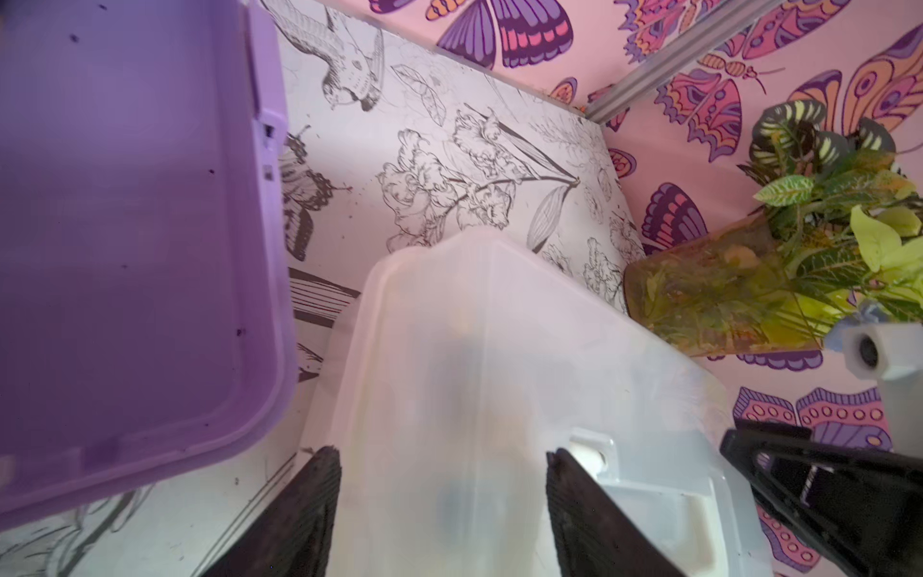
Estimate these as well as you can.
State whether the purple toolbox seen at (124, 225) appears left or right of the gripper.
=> left
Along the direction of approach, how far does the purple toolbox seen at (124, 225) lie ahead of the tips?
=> 86 millimeters
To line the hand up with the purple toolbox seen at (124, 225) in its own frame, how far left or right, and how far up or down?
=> left 153 millimeters; up 42 millimeters
